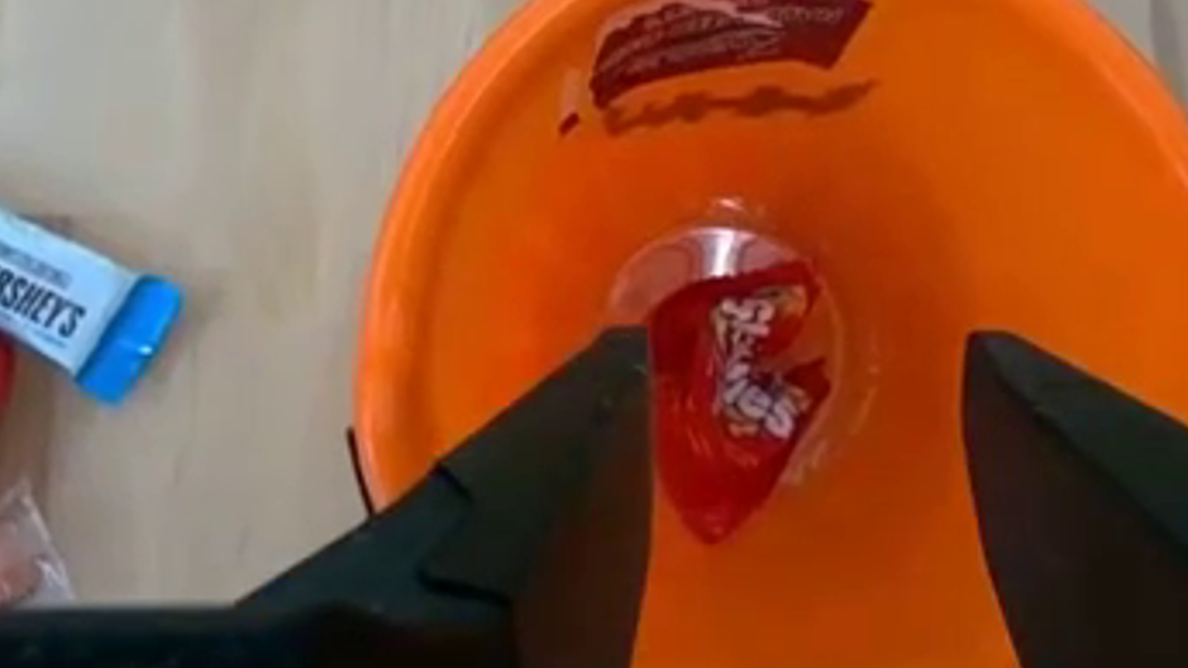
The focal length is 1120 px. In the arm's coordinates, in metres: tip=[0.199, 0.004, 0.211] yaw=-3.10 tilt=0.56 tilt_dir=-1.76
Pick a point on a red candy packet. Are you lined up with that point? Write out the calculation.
Red candy packet: pixel (738, 366)
Spot straight below the gripper: (643, 396)
Offset right in the picture ≈ 0.025 m
Offset up in the picture ≈ 0.008 m
Picture right, in the arm's axes = (cos(yaw), sin(yaw)) = (cos(-3.10), sin(-3.10)) = (-0.999, -0.042)
Picture up, in the arm's axes = (-sin(yaw), cos(yaw)) = (0.042, -0.999)
Move = offset right · picture right + offset up · picture up = 0.025 · (-0.999, -0.042) + 0.008 · (0.042, -0.999) = (-0.025, -0.009) m
New position = tip + move = (0.199, 0.004) + (-0.025, -0.009) = (0.174, -0.005) m
Distance to move = √((-0.025)² + (-0.009)²) = 0.027 m
Lined up (within 0.02 m)? 0.027 ≥ 0.02, so no
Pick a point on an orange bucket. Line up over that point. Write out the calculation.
Orange bucket: pixel (807, 63)
Spot straight below the gripper: (643, 396)
Offset right in the picture ≈ 0.031 m
Offset up in the picture ≈ 0.077 m
Picture right, in the arm's axes = (cos(yaw), sin(yaw)) = (cos(-3.10), sin(-3.10)) = (-0.999, -0.042)
Picture up, in the arm's axes = (-sin(yaw), cos(yaw)) = (0.042, -0.999)
Move = offset right · picture right + offset up · picture up = 0.031 · (-0.999, -0.042) + 0.077 · (0.042, -0.999) = (-0.028, -0.078) m
New position = tip + move = (0.199, 0.004) + (-0.028, -0.078) = (0.171, -0.074) m
Distance to move = √((-0.028)² + (-0.078)²) = 0.083 m
Lined up to begin with (within 0.02 m)? 0.083 ≥ 0.02, so no
